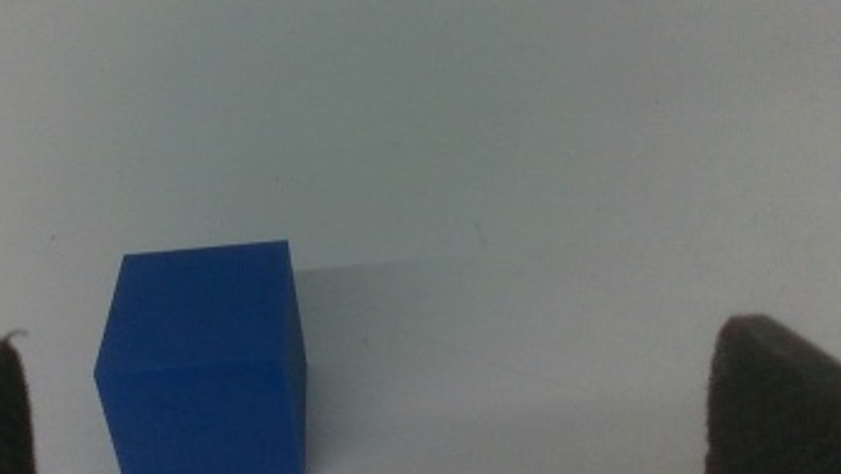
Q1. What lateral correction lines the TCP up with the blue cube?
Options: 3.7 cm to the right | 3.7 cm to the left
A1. 3.7 cm to the left

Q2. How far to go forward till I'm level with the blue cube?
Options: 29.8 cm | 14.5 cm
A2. 14.5 cm

